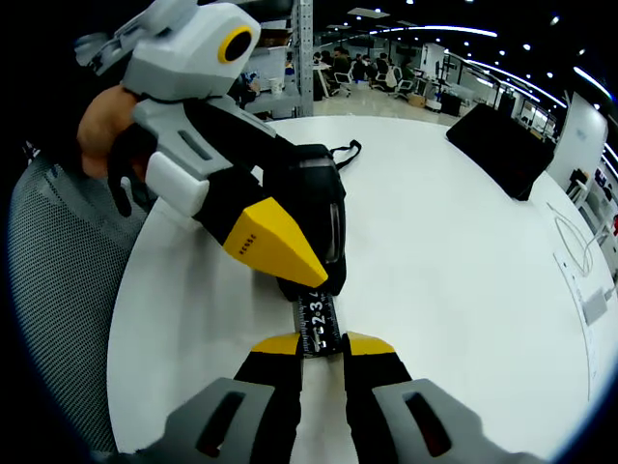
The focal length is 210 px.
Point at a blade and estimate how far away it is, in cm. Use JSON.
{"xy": [317, 319], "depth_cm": 11.8}
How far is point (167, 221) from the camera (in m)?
0.198
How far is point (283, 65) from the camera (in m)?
0.791
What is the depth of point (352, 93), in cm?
368.0
